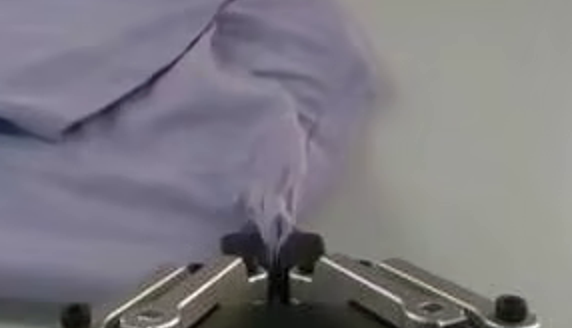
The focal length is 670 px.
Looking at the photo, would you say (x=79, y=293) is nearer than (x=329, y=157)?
Yes

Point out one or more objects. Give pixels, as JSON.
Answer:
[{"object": "cloth", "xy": [279, 217]}]

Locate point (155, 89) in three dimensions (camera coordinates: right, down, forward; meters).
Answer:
(-0.062, -0.036, 0.310)

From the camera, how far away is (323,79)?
1.093 feet

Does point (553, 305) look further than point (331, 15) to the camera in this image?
No

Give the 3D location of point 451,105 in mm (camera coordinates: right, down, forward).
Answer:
(81, -30, 330)

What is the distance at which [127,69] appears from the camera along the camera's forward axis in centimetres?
32.4

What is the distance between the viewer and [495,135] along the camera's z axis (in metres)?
0.31

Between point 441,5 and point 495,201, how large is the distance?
17.6 cm

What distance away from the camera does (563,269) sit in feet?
0.83

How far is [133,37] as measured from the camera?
0.35 m

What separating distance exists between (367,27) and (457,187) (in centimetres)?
14.0

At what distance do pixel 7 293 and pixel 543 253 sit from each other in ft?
0.65

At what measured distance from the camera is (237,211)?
0.26 metres

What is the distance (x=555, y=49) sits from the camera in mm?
374

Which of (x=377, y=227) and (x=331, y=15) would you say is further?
(x=331, y=15)

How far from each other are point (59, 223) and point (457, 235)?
0.512 feet

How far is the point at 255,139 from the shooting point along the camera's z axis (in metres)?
0.29
